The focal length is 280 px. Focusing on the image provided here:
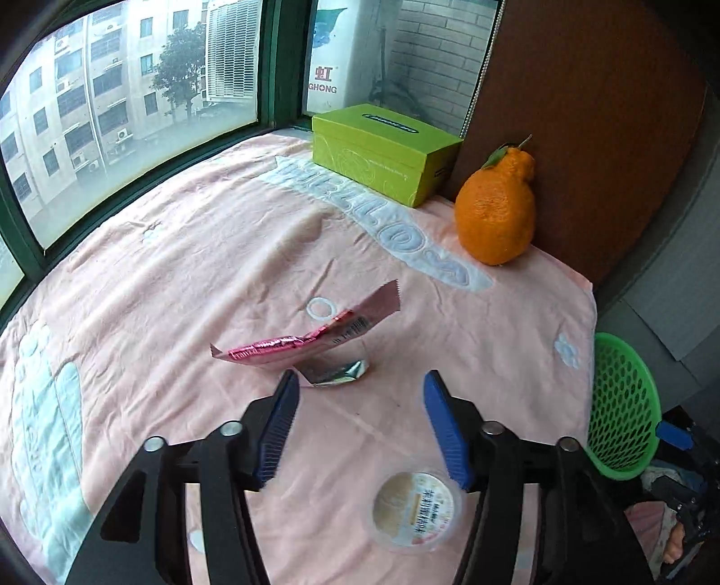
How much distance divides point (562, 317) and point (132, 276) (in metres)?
0.53

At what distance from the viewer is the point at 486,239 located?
284mm

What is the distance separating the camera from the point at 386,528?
12.7cm

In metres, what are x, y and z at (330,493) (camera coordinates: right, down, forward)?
(-0.021, 0.132, 0.163)

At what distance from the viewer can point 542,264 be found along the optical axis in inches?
12.83

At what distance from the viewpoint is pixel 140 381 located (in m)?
0.18

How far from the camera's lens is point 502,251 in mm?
287

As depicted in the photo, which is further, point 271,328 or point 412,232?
point 412,232

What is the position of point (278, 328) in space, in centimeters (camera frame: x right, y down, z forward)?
(-7.1, 2.0, 23.7)

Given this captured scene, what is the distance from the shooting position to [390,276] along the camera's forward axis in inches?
11.38

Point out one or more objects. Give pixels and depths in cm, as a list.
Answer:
- pink wrapper [311, 337]: 15.7 cm
- green box [387, 152]: 33.1 cm
- pink blanket [180, 278]: 25.4 cm
- orange fruit [494, 211]: 26.4 cm
- small round lidded cup [416, 510]: 14.1 cm

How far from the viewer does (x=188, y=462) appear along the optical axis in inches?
2.31

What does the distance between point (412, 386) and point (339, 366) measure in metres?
0.06

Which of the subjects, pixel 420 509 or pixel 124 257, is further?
pixel 124 257

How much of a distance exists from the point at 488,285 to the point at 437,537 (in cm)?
26.6

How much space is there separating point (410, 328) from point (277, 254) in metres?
0.15

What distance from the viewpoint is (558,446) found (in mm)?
61
